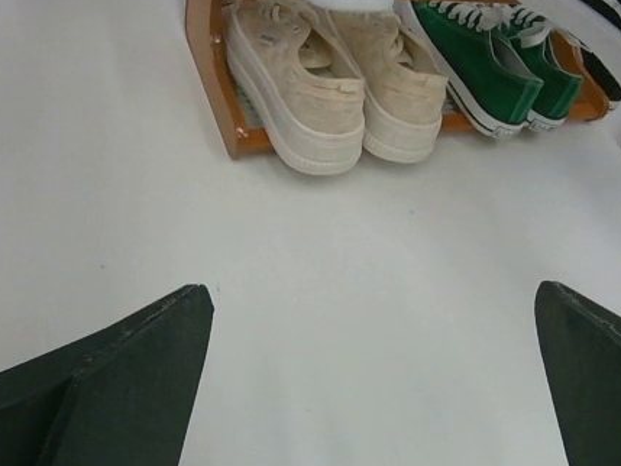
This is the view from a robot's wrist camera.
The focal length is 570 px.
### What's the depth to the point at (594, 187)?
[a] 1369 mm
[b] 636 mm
b

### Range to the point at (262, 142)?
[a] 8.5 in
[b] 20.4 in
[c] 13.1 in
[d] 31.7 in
b

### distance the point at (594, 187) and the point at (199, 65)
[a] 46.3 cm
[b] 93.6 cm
a

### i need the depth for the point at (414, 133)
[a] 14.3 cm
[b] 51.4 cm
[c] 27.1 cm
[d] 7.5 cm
b

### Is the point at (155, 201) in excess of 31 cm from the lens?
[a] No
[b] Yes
b

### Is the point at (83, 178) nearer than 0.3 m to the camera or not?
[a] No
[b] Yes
a

